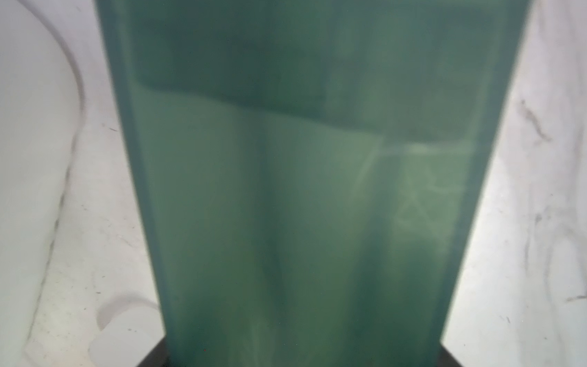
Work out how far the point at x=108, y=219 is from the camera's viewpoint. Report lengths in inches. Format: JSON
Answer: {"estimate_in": 6.3}
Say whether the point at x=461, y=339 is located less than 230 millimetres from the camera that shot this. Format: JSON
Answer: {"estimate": true}
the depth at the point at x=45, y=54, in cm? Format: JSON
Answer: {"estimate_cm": 11.6}
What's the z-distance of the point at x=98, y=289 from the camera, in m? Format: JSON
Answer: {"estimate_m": 0.190}
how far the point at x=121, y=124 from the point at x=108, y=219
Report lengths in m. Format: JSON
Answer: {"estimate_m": 0.073}
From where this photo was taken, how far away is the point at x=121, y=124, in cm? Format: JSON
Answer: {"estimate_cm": 12.4}
